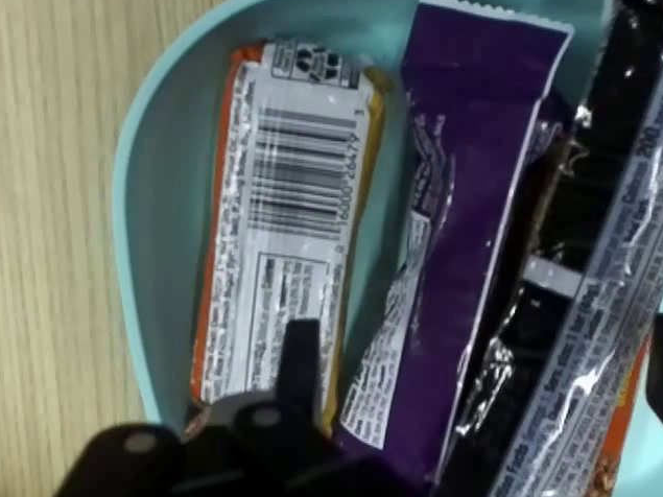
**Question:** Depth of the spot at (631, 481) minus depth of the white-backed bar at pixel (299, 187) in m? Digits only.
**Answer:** 0.044

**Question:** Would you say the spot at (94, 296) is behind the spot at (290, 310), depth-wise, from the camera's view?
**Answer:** yes

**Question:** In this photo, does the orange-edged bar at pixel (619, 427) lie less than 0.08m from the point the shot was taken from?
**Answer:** no

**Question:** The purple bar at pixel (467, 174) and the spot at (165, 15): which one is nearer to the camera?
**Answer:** purple bar at pixel (467, 174)

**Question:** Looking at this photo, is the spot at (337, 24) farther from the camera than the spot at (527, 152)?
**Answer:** yes

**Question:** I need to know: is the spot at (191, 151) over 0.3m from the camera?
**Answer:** no

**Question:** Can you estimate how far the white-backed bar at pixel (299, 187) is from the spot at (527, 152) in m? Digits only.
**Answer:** 0.058

